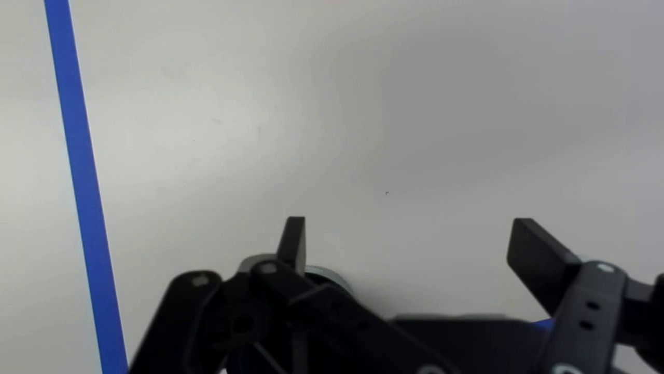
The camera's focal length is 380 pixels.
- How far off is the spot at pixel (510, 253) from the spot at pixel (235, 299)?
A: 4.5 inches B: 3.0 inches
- A: 4.5 inches
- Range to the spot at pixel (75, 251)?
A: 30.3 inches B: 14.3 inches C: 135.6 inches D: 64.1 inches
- B: 14.3 inches
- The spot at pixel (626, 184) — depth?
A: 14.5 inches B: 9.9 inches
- A: 14.5 inches
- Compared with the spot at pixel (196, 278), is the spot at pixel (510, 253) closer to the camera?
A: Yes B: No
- B: No
